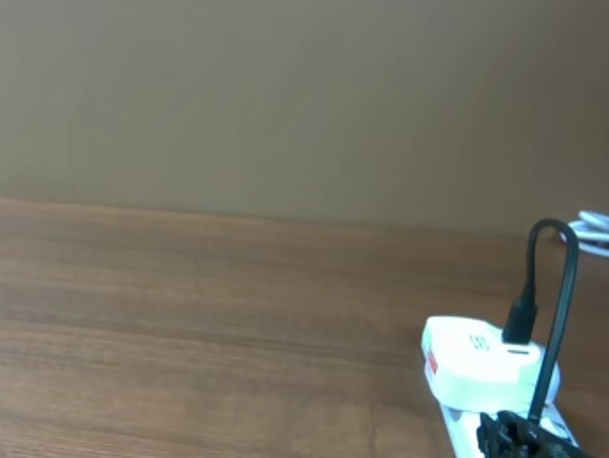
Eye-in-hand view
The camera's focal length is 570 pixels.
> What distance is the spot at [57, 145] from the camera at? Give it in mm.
It's roughly 594 mm from the lens.
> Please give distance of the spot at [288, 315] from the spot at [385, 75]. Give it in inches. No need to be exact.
Around 10 in.
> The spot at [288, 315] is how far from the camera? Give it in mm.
The spot at [288, 315] sits about 467 mm away.
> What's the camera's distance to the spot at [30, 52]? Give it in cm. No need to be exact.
It's about 55 cm away.
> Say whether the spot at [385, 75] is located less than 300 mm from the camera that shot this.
no
